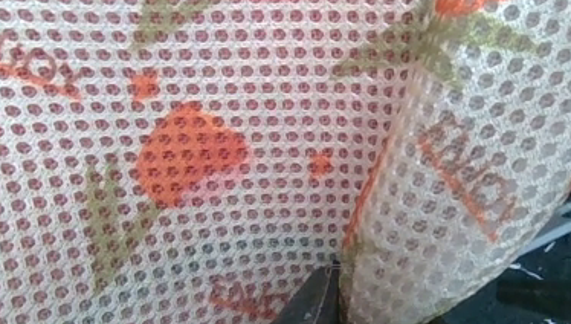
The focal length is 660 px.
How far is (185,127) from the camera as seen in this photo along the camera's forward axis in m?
0.131

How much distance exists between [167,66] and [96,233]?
34 mm

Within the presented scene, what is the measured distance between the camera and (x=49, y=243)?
12.8 centimetres

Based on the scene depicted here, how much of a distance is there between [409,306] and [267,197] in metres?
0.042

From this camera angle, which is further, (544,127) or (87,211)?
(87,211)

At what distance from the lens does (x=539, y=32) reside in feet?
0.313

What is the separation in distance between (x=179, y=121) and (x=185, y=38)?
1.6cm

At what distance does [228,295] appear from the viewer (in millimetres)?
139

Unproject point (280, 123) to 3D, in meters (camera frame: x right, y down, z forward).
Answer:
(-0.001, -0.007, 0.132)

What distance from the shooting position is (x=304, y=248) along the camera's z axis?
0.139m

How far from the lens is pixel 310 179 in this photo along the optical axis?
0.136 metres

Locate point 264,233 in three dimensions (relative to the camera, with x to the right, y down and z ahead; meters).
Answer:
(-0.004, 0.015, 0.138)

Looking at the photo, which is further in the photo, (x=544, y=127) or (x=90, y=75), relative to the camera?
(x=90, y=75)

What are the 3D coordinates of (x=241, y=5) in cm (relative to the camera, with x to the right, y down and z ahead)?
(-0.7, -2.8, 12.5)

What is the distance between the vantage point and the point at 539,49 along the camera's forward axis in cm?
9.6

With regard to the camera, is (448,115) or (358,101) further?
(358,101)

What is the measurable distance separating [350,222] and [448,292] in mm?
35

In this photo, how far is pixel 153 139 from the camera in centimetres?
13.0

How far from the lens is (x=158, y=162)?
0.429 ft
